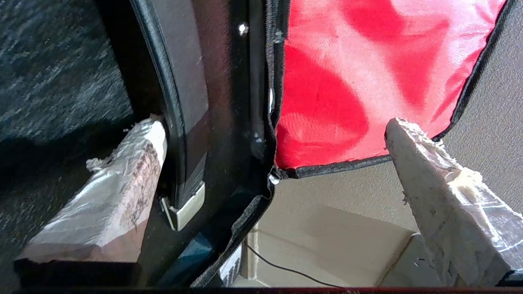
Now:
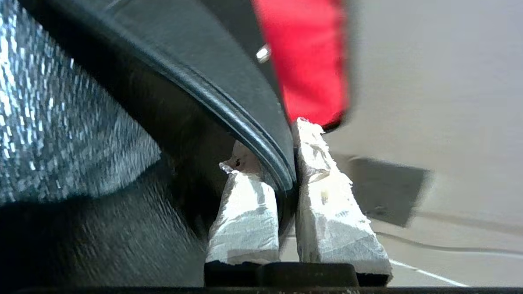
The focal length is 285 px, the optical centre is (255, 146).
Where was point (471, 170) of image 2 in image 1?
out of view
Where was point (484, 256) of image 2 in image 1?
out of view
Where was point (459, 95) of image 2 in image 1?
out of view
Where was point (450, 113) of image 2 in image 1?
out of view
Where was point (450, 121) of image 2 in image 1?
out of view
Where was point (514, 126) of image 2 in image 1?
out of view
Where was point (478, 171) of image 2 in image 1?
out of view
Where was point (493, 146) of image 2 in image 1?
out of view
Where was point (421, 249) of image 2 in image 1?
out of view
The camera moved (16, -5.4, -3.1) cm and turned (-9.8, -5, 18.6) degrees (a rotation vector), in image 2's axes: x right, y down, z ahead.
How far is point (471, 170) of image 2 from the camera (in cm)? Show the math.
In image 1: out of view, so can't triangulate
Depth by eye ≈ 33.3 cm
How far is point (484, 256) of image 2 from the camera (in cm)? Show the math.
In image 1: out of view, so can't triangulate
Depth by eye ≈ 45.1 cm
